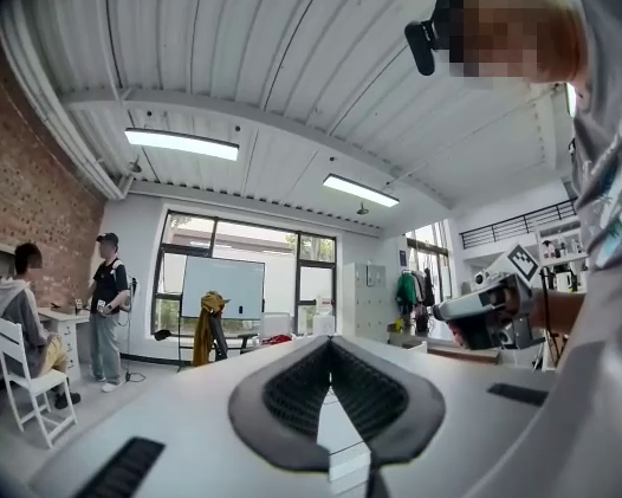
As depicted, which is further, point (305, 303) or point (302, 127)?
point (305, 303)

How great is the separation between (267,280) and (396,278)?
325.9cm

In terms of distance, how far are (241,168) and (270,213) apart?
1.06 meters

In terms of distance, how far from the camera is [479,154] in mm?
1565

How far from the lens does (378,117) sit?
1.45 metres

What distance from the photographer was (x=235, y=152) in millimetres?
1538

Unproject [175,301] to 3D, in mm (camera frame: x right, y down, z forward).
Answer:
(-2345, 886, 2640)

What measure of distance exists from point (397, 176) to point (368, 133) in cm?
75.0

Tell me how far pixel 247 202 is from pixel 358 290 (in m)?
2.63

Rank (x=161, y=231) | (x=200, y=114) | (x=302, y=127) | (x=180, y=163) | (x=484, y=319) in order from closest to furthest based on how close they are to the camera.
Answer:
1. (x=484, y=319)
2. (x=200, y=114)
3. (x=302, y=127)
4. (x=180, y=163)
5. (x=161, y=231)

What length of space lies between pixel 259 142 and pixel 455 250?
798.4 cm

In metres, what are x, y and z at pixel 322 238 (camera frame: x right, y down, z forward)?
(0.256, -0.245, 4.067)

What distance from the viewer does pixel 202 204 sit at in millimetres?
2836

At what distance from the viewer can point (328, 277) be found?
389.8 centimetres

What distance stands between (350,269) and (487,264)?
26.193ft

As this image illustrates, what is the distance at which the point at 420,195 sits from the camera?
8.871 ft

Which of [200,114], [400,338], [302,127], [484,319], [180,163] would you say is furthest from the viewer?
[400,338]

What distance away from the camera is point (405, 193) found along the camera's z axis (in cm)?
270.2

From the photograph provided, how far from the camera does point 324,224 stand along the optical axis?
3697mm

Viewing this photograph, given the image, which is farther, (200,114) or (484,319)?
(200,114)

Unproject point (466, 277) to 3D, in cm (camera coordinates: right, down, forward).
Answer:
(663.1, 122.0, 602.7)

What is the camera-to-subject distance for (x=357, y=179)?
2464 mm

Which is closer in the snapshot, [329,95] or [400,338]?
[329,95]
